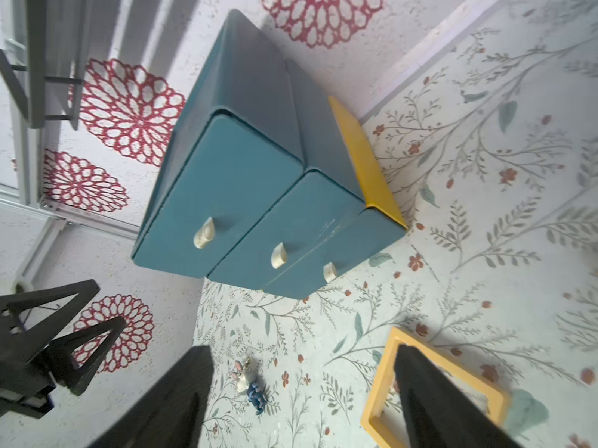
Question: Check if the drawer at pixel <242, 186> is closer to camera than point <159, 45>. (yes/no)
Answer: Yes

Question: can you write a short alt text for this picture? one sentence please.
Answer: a gripper's view of a blue-grey unit with pale knobs and a yellow side, sitting on a botanical-print surface.

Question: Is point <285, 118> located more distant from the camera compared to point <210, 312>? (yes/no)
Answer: No

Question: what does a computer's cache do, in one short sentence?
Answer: it keeps recently or often used data close at hand so the computer can get to it faster.

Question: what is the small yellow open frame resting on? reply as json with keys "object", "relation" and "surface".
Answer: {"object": "yellow frame", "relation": "on", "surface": "tabletop"}

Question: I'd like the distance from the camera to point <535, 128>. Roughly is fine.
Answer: 8 inches

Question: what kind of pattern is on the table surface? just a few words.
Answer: leafy vines with small flowers

